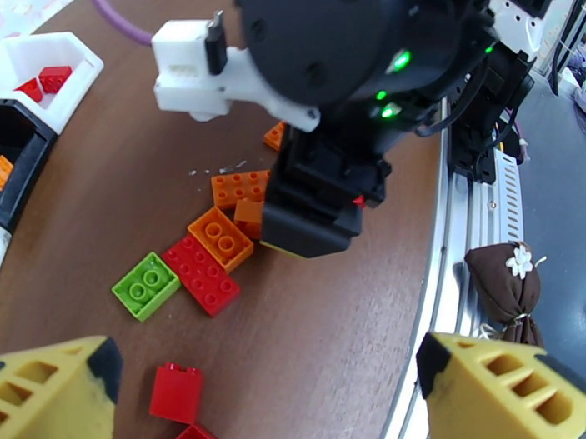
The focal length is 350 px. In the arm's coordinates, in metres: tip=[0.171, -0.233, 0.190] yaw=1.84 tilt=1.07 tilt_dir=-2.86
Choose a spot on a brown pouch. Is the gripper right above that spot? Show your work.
Brown pouch: pixel (508, 285)
Where the gripper would land: (261, 387)
Error right in the image ≈ 0.224 m
Error up in the image ≈ 0.059 m
Image right, in the arm's axes = (cos(yaw), sin(yaw)) = (cos(1.84), sin(1.84)) = (-0.266, 0.964)
Image up, in the arm's axes = (-sin(yaw), cos(yaw)) = (-0.964, -0.266)
Move = error right × image right + error up × image up = 0.224 × (-0.266, 0.964) + 0.059 × (-0.964, -0.266) = (-0.116, 0.200) m
Goal = tip + move = (0.171, -0.233) + (-0.116, 0.200) = (0.055, -0.033) m
Length of the move = √((-0.116)² + 0.200²) = 0.231 m
Lined up (within 0.02 m)? 0.231 ≥ 0.02, so no
